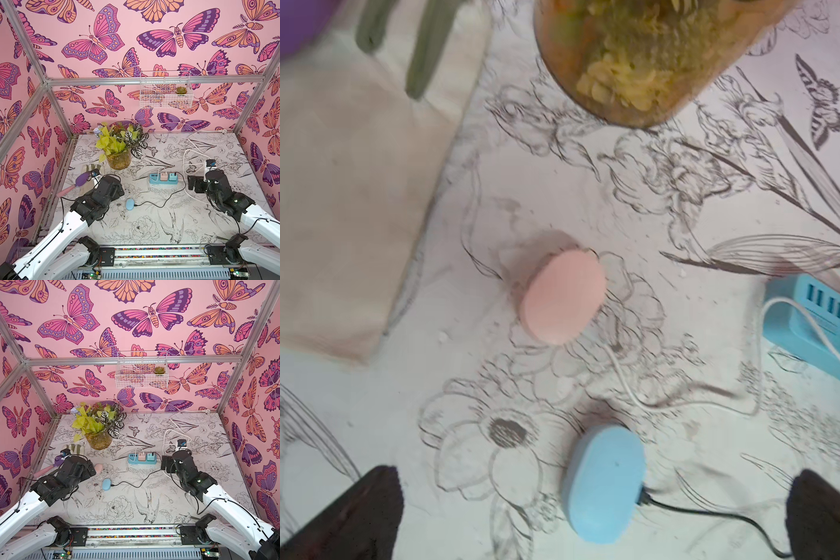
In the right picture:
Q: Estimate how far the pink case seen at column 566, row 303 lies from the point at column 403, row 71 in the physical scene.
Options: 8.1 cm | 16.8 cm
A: 16.8 cm
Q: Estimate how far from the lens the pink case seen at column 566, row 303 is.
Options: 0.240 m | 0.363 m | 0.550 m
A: 0.240 m
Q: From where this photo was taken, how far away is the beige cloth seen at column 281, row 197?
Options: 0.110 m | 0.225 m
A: 0.225 m
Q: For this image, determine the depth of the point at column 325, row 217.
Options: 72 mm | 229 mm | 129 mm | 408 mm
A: 229 mm
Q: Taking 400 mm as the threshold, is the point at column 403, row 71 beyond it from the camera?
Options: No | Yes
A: No
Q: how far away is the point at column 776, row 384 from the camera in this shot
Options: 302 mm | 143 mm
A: 302 mm
